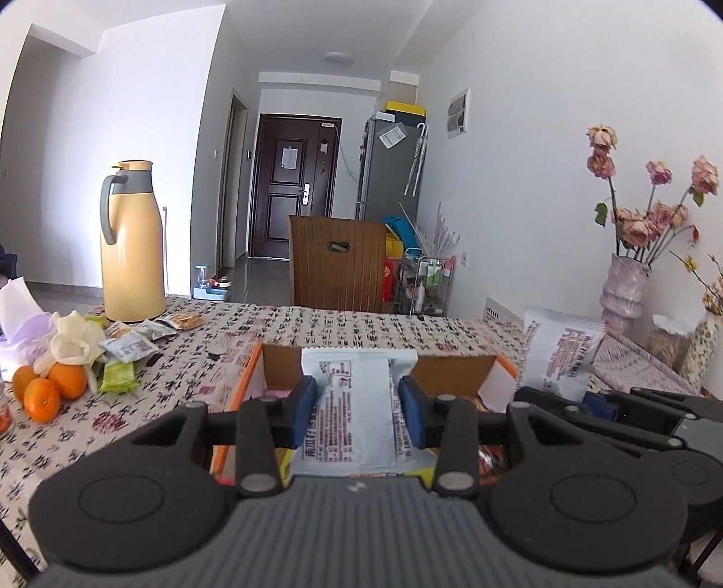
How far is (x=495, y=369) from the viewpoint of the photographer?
44.4 centimetres

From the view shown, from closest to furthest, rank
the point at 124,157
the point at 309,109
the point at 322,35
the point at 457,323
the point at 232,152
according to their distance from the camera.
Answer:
1. the point at 457,323
2. the point at 124,157
3. the point at 322,35
4. the point at 232,152
5. the point at 309,109

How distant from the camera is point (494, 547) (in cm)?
4.0

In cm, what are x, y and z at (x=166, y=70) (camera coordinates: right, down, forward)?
(-164.3, -197.7, 204.2)

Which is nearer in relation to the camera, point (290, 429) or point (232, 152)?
point (290, 429)

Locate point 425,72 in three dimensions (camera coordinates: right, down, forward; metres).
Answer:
(0.717, -2.437, 2.947)

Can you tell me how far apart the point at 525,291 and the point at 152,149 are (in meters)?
2.912

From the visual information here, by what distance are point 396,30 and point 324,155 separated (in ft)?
7.622

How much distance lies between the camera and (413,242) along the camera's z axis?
9.142 feet

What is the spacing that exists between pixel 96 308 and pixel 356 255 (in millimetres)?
953

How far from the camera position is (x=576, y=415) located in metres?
0.136

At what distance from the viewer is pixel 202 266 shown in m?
2.757

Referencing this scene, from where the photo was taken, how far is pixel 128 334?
1.418 feet

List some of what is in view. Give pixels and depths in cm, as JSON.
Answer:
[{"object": "wooden chair", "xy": [337, 263], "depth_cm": 129.2}, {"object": "yellow thermos", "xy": [131, 244], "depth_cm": 52.5}, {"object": "patterned tablecloth", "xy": [339, 321], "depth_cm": 71.0}, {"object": "open red cardboard box", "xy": [452, 367], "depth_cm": 44.6}, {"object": "white snack packet", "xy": [355, 407], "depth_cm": 13.2}]

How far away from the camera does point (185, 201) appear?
2.449m

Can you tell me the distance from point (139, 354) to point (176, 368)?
6.1 cm

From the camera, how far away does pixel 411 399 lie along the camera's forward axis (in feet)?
0.387

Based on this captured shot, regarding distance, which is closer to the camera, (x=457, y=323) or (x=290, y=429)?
(x=290, y=429)
